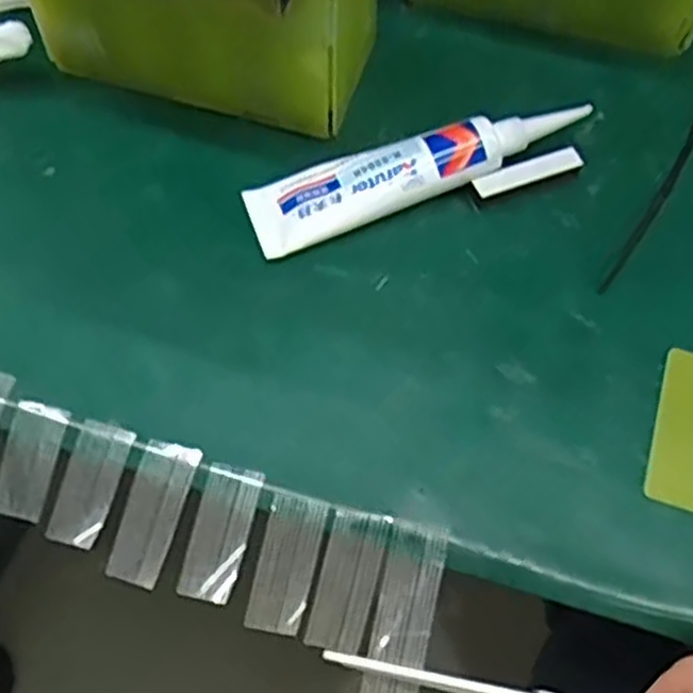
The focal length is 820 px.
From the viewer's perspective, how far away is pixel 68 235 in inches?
13.66

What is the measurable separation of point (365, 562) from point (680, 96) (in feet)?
0.85

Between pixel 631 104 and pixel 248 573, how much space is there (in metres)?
0.27

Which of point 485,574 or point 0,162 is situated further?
point 0,162

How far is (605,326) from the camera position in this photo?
0.33 metres

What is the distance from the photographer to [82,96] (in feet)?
1.25

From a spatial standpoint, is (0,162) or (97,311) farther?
(0,162)

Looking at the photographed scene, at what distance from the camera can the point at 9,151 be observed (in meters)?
0.37

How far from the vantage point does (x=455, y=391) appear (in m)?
0.32

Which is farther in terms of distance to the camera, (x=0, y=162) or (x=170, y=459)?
(x=0, y=162)

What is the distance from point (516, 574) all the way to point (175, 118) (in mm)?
246

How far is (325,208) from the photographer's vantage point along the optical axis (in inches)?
13.60

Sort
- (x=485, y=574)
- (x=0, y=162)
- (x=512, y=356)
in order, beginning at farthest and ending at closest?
(x=0, y=162), (x=512, y=356), (x=485, y=574)

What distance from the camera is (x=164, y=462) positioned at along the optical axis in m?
0.30

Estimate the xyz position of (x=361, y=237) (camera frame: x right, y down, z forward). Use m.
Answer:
(0.006, -0.046, 0.347)

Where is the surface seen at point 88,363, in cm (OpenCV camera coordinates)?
(-10.0, 0.7, 31.9)

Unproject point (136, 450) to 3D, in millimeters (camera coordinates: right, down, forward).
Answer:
(-78, 39, 303)

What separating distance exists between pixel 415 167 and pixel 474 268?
49 mm

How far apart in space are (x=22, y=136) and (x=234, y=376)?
15.5 centimetres

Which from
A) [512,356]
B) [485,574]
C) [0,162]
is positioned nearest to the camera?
[485,574]

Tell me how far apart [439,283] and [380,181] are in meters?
0.05

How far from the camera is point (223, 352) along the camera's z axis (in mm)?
323

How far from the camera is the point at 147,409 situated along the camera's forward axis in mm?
311
